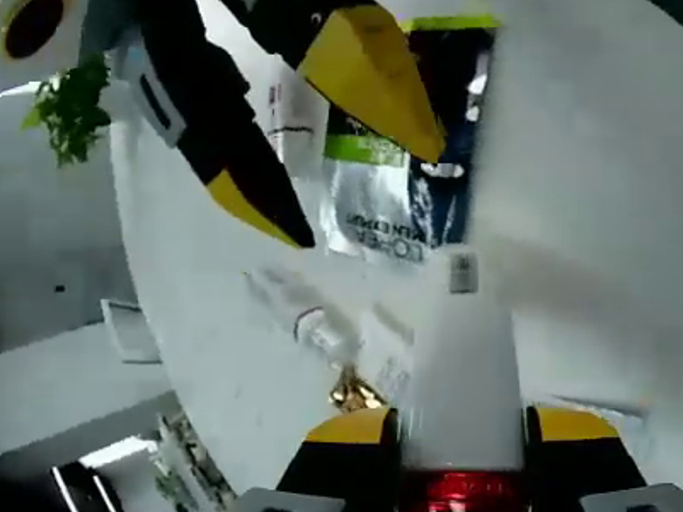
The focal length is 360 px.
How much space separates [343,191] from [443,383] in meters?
0.171

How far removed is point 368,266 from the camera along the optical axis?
0.246 metres

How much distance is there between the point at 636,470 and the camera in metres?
0.048

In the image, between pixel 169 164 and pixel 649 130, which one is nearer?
pixel 649 130

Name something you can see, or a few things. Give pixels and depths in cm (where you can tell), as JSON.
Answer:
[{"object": "white tube", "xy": [462, 354], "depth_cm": 11.0}, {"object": "sachet", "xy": [397, 155]}, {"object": "green plant", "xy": [74, 108]}]

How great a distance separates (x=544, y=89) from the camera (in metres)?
0.141

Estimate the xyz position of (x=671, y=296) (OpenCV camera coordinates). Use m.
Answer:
(0.146, 0.020, 0.111)

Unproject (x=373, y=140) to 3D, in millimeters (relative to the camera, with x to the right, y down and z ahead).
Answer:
(18, -72, 219)

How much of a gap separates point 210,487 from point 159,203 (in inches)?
151.83

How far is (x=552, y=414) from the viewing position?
82 mm

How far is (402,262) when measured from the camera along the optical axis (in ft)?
0.733

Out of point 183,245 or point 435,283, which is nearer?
point 435,283

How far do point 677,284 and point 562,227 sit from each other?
6.4 centimetres

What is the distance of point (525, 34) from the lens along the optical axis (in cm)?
14.2

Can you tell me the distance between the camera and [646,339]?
0.402 ft

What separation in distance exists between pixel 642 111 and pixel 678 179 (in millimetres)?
36

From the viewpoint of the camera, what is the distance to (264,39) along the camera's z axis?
0.090 metres

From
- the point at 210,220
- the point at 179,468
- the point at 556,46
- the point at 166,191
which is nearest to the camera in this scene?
the point at 556,46
